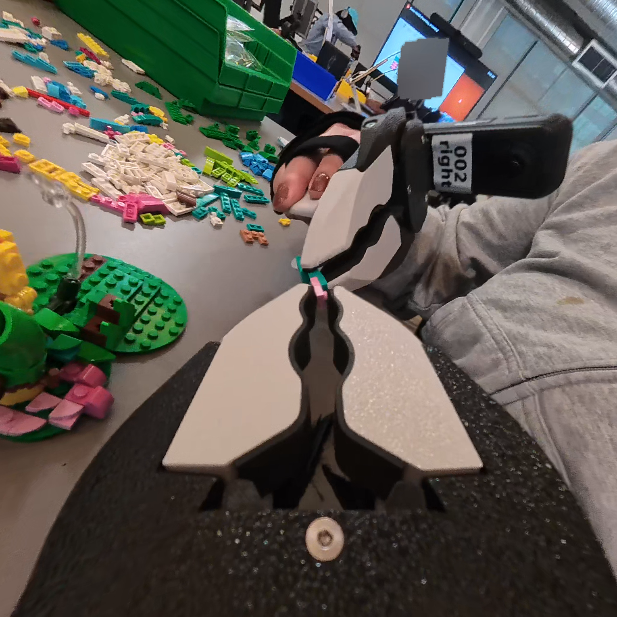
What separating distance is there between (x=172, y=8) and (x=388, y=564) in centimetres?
58.3

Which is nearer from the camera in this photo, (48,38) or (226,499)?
(226,499)

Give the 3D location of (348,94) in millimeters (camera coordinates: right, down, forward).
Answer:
(262, -1367, 2097)

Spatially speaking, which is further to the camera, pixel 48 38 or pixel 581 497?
pixel 48 38

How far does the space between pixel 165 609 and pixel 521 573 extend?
0.161 feet

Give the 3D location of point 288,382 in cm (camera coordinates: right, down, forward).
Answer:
(-0.5, 1.9, 8.2)

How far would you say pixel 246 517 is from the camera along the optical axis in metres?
0.052

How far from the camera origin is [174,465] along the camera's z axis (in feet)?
0.210

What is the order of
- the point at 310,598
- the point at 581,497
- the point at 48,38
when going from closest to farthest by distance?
1. the point at 310,598
2. the point at 581,497
3. the point at 48,38

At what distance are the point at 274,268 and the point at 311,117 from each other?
71.87 inches

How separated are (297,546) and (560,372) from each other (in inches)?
7.41

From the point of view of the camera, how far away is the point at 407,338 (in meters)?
0.096

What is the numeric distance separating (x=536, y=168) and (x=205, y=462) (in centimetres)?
22.4

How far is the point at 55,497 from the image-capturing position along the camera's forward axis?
118 mm

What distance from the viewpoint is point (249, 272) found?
269mm

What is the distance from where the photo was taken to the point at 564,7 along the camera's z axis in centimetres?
419.5

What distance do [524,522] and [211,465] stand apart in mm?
57

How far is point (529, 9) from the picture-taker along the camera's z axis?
14.426 feet

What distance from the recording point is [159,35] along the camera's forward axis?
44.3cm

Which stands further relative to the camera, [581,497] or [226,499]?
[581,497]

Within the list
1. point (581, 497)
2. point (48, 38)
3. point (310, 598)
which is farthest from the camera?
point (48, 38)

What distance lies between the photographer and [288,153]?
0.777ft

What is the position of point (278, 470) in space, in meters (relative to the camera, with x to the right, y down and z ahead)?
(-0.006, 0.035, 0.070)
